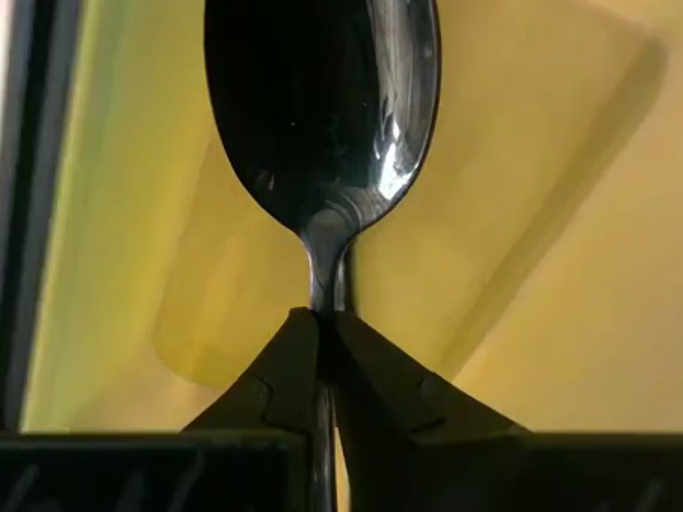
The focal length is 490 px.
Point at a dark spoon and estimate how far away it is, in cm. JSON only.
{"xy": [321, 106], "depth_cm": 9.1}
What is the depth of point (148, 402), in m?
0.191
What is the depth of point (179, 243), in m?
0.168
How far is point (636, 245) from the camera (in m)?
0.140
